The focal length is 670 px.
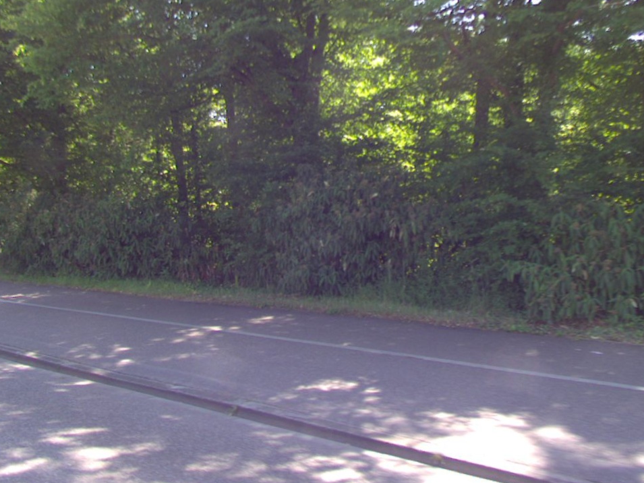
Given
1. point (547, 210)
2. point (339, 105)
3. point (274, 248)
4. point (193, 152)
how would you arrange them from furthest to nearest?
1. point (193, 152)
2. point (339, 105)
3. point (274, 248)
4. point (547, 210)

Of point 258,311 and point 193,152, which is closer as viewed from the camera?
point 258,311

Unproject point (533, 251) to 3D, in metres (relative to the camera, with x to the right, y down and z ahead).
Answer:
(3.25, 0.15, 10.58)

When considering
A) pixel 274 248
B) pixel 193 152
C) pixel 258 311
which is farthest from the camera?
pixel 193 152

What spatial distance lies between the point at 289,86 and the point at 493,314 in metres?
5.41

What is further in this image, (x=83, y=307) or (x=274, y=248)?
(x=274, y=248)

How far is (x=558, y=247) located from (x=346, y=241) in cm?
345

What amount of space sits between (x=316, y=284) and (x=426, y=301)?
2751mm

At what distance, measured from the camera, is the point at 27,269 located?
60.6 feet

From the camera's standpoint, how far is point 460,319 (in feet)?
31.0

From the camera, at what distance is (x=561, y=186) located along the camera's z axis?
9.94 meters

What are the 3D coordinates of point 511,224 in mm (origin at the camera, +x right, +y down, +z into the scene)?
(2843, -252, 10293)

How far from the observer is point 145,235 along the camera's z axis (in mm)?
16043

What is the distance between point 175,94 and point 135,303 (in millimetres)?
4780

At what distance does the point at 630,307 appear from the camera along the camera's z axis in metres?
8.67

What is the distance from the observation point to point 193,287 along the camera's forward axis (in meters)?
14.9

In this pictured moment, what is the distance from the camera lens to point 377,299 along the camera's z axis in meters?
11.0

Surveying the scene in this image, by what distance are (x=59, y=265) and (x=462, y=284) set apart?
11.3m

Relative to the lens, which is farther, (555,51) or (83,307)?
(83,307)

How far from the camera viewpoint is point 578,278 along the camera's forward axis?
8.84 metres

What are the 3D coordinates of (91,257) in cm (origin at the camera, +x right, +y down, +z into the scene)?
(-585, 39, 1681)

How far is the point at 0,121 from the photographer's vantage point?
21.9m

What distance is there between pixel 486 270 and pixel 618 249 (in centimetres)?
187
